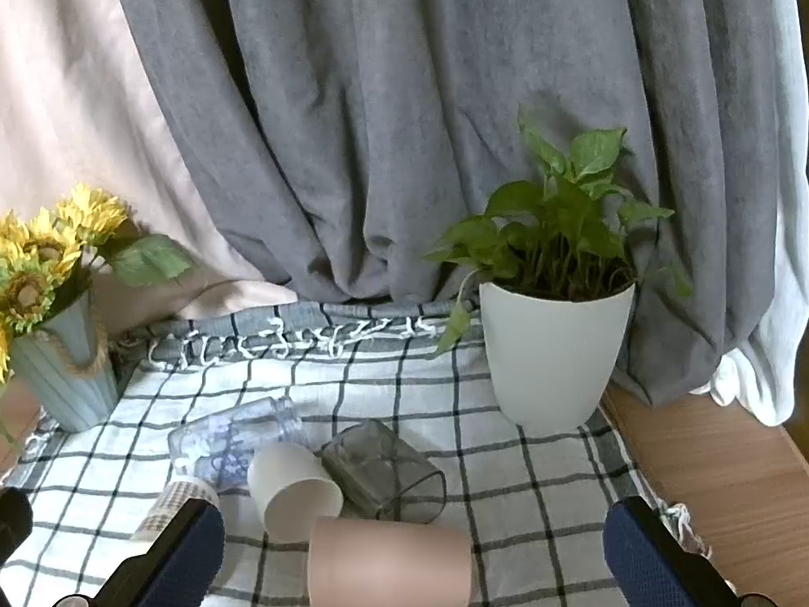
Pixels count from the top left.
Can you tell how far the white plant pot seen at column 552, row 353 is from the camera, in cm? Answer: 40.5 cm
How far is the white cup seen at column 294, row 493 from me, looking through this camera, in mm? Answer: 369 mm
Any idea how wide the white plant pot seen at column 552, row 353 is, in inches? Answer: 4.6 in
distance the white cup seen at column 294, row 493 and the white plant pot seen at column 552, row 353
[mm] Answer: 236 mm
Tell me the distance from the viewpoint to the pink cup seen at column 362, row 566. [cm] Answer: 30.2 cm
